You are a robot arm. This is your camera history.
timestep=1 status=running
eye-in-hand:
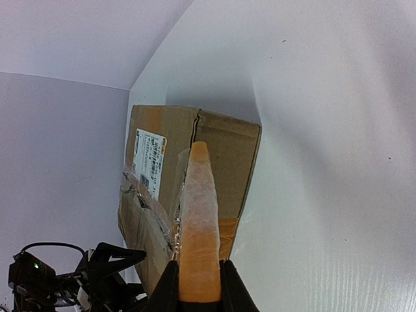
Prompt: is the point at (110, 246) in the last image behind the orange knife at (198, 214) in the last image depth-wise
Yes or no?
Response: Yes

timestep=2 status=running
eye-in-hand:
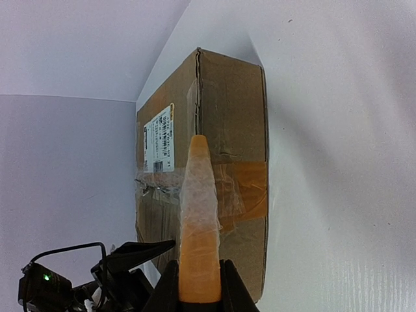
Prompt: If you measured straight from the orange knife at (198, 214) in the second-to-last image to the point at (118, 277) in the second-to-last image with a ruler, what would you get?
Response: About 29.1 cm

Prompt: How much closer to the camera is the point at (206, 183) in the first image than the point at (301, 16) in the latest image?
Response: 5.4 cm

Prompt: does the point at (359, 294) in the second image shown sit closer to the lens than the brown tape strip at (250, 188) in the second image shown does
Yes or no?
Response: Yes

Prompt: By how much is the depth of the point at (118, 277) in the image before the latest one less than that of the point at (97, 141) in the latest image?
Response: 42.6 cm

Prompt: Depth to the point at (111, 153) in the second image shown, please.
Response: About 73.9 cm

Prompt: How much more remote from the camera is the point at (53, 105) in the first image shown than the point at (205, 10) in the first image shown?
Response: About 30.2 cm

